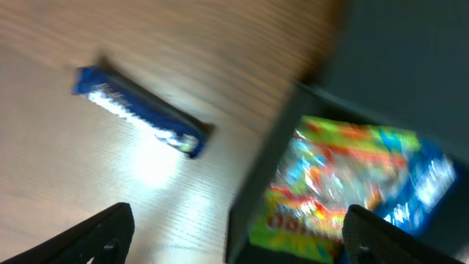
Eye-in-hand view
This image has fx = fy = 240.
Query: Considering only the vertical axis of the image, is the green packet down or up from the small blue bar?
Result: down
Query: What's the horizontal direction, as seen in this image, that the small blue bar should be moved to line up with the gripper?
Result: right
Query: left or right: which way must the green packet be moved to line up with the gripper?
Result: left
